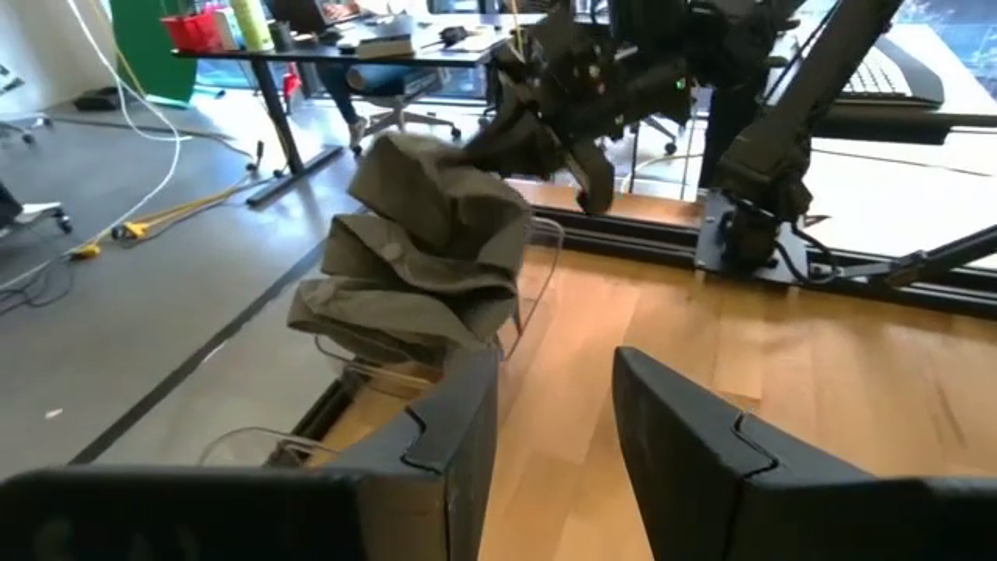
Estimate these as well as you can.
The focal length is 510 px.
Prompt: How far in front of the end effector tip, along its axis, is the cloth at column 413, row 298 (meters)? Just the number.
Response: 0.259

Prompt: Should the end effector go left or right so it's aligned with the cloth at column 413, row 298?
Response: left

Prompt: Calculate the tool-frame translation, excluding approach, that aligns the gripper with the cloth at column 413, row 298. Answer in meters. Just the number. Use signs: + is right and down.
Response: [-0.079, 0.084]

